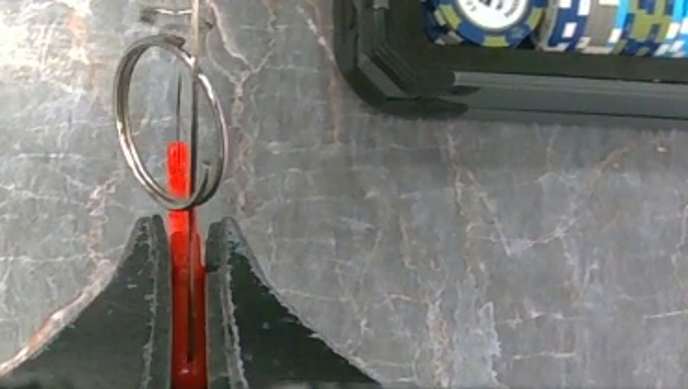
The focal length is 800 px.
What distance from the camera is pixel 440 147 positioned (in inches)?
13.07

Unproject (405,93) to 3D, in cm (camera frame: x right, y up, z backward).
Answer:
(2.0, 3.5, -27.9)

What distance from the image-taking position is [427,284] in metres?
0.322

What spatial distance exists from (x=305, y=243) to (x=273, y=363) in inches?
8.90

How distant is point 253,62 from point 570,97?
117 millimetres

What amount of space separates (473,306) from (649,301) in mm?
76

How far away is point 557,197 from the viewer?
0.345 meters

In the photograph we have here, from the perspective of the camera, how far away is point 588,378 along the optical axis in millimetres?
338

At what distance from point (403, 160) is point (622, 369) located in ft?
0.389

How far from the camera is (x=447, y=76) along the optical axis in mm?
275

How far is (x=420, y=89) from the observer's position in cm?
27.6

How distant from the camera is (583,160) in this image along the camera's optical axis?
0.351 metres

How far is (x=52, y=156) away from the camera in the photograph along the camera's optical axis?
28.4cm

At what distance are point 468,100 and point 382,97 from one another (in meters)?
0.030

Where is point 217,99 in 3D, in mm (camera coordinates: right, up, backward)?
(-49, 37, -303)

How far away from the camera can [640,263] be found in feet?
1.155

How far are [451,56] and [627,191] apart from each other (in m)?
0.119

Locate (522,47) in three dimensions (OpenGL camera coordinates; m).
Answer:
(0.062, 0.054, -0.301)

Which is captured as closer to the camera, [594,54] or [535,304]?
[594,54]
